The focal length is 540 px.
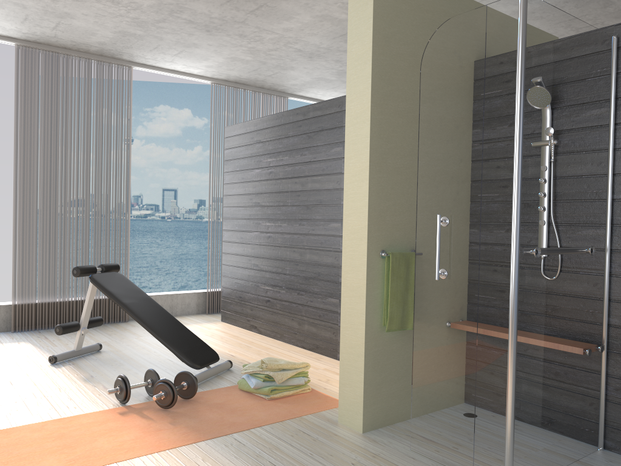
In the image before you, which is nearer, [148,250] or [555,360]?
[555,360]

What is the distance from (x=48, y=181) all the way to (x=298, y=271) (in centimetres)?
264

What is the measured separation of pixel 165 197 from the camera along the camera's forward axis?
34.2 meters

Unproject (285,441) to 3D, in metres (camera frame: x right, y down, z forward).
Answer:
(-0.12, 1.06, 2.73)

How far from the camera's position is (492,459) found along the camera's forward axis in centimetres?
227

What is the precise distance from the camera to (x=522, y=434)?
225cm

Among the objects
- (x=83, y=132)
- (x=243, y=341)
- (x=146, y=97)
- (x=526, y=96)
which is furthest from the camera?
(x=146, y=97)

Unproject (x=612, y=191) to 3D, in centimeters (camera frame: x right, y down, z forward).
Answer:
(151, -21, 269)

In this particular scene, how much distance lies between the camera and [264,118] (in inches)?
208

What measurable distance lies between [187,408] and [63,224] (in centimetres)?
302

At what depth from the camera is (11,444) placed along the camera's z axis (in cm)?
262

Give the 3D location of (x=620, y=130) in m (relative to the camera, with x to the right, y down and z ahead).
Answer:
(1.54, -0.51, 2.67)

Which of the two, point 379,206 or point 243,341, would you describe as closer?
point 379,206

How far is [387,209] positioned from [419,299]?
57 centimetres

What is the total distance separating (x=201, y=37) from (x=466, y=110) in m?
3.24

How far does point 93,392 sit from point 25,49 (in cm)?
350

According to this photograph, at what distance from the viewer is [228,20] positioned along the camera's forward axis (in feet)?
14.5

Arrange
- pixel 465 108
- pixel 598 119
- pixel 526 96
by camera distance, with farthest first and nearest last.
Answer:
pixel 598 119, pixel 465 108, pixel 526 96

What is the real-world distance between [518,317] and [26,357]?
3.75 metres

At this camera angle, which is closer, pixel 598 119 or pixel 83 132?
pixel 598 119

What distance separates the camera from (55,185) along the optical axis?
5.32 m

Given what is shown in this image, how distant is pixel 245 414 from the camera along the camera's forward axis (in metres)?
3.09

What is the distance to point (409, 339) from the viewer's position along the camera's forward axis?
10.0 feet
